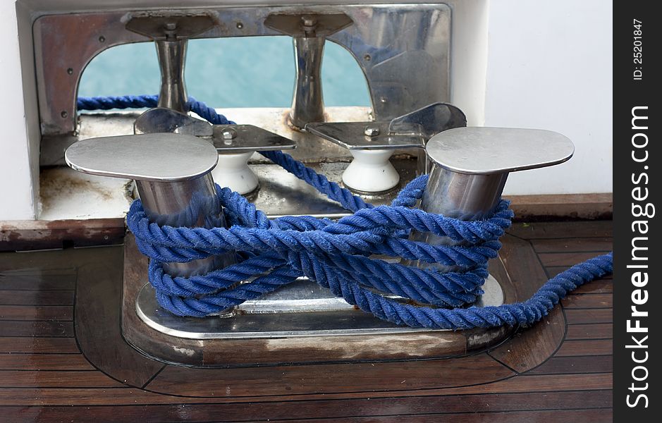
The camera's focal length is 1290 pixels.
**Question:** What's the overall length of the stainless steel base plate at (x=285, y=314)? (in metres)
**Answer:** The longest side of the stainless steel base plate at (x=285, y=314) is approximately 0.39 m.

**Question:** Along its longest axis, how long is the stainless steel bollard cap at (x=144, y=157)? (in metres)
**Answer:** The longest side of the stainless steel bollard cap at (x=144, y=157) is approximately 0.16 m.

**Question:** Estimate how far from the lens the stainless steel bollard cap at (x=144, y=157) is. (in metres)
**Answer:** In camera coordinates, the stainless steel bollard cap at (x=144, y=157) has a depth of 1.34 m.

